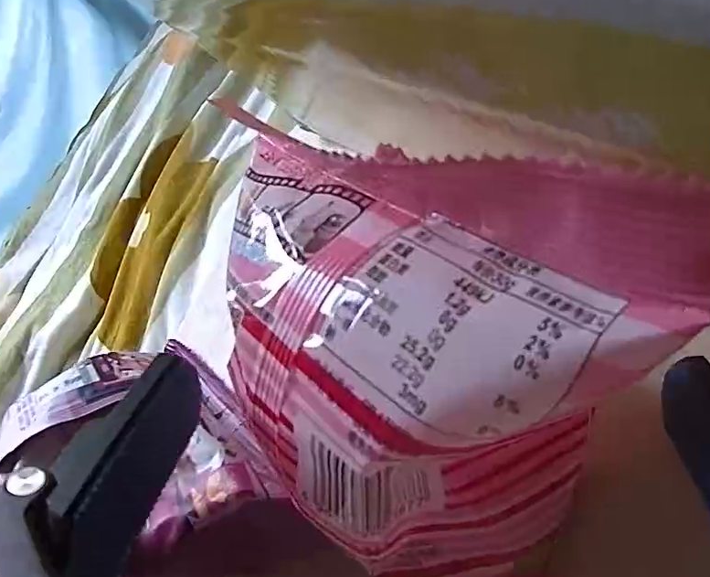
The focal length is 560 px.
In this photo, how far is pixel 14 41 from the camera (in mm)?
1001

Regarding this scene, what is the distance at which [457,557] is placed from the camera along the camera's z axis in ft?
0.310

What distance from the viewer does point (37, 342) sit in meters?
0.671

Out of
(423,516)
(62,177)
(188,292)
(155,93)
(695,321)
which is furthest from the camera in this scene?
(62,177)

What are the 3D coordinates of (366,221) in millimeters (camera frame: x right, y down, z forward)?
(2, -11, 90)

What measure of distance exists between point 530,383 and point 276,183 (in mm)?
63

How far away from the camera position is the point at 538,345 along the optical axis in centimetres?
6.6

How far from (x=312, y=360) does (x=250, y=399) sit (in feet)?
0.069

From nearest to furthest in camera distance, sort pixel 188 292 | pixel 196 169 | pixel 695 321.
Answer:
pixel 695 321 < pixel 188 292 < pixel 196 169

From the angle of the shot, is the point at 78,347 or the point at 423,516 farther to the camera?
the point at 78,347

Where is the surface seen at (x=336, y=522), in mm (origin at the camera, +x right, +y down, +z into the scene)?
(-4, 41, 92)

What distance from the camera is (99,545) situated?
0.254 feet

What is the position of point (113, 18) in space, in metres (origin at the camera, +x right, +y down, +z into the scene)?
(-0.581, -0.594, 1.114)

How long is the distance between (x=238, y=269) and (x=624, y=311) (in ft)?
0.219

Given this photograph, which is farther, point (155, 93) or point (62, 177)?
point (62, 177)

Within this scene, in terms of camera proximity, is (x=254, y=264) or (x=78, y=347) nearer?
(x=254, y=264)

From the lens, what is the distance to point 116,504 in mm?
84

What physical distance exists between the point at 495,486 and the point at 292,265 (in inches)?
1.94

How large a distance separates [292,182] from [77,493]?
67mm

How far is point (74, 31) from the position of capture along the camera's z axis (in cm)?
107.4

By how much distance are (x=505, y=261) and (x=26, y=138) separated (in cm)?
132.6

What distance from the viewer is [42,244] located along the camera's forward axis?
0.790 metres

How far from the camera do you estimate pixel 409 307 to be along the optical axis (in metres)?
0.077
